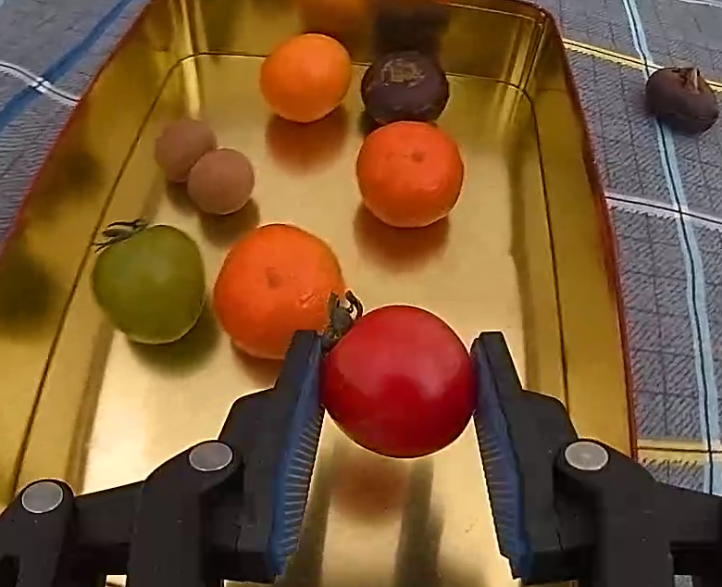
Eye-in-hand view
(1) The green tomato near <147, 283>: less than 100 millimetres from camera?
Solution: no
(2) The red tomato near <400, 380>: less than 200 millimetres from camera?
Solution: yes
(3) The dark brown fruit near <404, 86>: less than 100 millimetres from camera?
Solution: no
(4) The gold tin tray near <553, 242>: less than 100 millimetres from camera?
Solution: no
(5) Point <439, 279>: less than 130 millimetres from camera?
Solution: no
(6) Point <600, 6>: less than 100 millimetres from camera?
Solution: no
